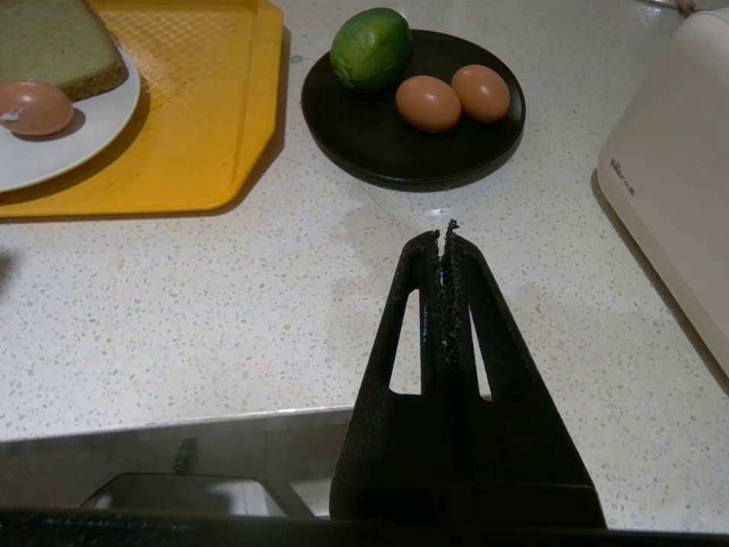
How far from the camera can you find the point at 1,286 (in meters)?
0.366

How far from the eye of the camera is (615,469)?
0.987 ft

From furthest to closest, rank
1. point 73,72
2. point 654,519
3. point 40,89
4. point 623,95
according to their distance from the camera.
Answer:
point 623,95 → point 73,72 → point 40,89 → point 654,519

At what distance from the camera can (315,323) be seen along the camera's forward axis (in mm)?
351

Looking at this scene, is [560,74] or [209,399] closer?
[209,399]

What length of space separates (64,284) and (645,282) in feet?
1.435

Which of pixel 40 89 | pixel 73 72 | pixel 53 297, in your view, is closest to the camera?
pixel 53 297

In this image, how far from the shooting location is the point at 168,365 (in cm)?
33.5

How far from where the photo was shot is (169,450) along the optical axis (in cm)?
32.5

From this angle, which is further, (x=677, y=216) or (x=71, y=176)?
(x=71, y=176)

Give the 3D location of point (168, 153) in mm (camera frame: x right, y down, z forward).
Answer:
(-167, -102, 430)

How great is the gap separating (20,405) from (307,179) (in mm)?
255

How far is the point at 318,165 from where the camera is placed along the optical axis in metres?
0.425

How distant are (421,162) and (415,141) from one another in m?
0.028

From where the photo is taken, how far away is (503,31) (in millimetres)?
524

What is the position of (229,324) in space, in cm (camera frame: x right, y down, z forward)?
(-9.4, 3.6, 35.0)

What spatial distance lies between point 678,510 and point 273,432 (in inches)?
10.25

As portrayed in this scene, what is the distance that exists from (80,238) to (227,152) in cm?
13.4

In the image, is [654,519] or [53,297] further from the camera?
[53,297]

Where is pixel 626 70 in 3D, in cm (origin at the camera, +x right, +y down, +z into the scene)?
(27.2, -21.2, 49.3)

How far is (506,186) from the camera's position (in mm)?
415

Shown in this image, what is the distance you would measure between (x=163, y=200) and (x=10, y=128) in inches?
5.27

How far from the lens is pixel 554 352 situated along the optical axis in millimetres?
341
